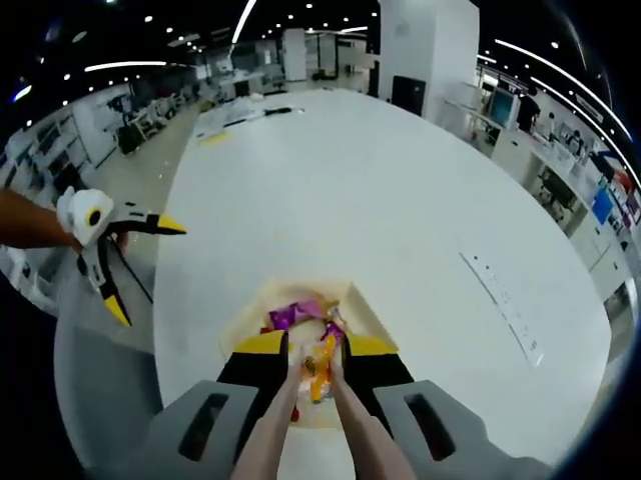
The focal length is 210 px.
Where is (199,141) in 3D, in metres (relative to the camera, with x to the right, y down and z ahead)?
(-0.530, -0.455, 0.777)

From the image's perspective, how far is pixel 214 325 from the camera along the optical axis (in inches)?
10.95

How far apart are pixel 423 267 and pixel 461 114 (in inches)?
109.28

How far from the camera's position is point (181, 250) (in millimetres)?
375

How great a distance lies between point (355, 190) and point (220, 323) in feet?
1.270

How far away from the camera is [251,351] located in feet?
0.268

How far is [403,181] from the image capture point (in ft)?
1.643

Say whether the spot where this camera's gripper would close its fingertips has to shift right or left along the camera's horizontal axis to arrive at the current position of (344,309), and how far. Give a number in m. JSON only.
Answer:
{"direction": "right", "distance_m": 0.026}

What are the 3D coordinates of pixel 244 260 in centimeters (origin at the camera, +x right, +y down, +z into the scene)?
(-12.6, 3.2, 35.6)

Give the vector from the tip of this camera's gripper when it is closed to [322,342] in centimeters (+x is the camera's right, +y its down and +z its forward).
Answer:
(-0.5, 7.1, 11.8)

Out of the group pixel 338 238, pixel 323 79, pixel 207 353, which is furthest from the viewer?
pixel 323 79

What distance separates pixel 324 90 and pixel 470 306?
174.1 centimetres

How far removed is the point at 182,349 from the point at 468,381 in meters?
0.432

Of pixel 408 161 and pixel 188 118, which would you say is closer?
pixel 408 161

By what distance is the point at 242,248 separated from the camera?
0.374 metres

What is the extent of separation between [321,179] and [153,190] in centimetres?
289.6

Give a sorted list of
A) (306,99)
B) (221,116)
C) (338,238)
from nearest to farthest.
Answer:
(338,238)
(221,116)
(306,99)

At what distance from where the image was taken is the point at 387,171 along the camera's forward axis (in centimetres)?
53.0

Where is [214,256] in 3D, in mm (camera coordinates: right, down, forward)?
(-190, 27, 363)

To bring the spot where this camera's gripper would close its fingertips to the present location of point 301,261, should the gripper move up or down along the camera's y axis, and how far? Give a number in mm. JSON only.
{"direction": "up", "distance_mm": 23}

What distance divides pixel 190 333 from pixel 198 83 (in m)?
6.711

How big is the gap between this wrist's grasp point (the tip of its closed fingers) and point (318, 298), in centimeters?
15.9

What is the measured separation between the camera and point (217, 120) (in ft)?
3.048

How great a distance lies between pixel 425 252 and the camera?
0.355 metres

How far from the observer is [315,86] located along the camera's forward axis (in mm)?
4486

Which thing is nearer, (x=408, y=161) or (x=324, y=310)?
(x=324, y=310)

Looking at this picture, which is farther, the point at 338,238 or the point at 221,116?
the point at 221,116
